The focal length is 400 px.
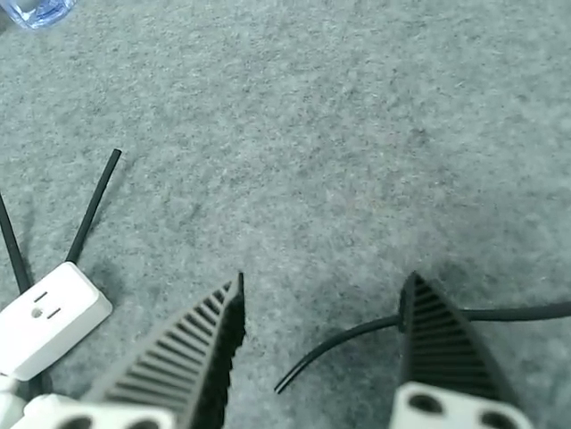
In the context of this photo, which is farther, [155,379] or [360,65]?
[360,65]

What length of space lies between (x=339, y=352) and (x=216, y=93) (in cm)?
18.3

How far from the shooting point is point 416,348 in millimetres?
88

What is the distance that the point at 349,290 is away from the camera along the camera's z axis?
18.3 centimetres

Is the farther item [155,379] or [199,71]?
[199,71]

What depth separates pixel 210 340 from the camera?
9.2 cm

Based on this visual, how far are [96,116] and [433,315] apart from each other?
0.263 metres

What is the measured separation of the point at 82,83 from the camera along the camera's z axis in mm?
302

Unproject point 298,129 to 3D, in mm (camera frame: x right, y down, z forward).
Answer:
(9, -51, 237)

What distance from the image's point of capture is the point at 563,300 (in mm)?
162

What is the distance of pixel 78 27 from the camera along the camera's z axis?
344 millimetres

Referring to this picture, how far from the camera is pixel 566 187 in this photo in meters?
0.186

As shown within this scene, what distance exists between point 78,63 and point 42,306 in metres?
0.213

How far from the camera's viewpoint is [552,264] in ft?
0.559

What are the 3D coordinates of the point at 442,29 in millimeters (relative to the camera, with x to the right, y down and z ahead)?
(100, -117, 254)

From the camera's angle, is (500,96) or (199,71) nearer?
(500,96)

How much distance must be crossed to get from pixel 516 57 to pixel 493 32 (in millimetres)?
25
